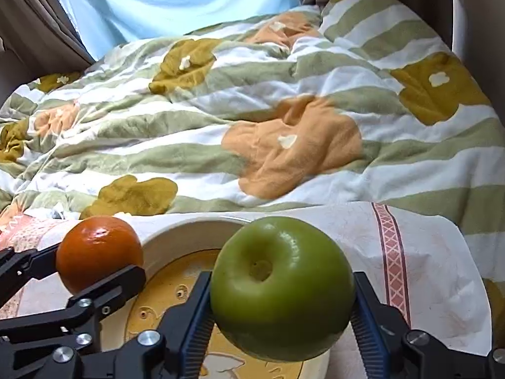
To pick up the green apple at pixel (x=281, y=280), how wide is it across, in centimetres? 4.6 cm
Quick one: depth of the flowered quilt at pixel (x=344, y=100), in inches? 22.9 in
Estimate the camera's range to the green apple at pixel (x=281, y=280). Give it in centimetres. 8.5 cm
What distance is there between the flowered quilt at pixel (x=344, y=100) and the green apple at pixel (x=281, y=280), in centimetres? 56.2 cm
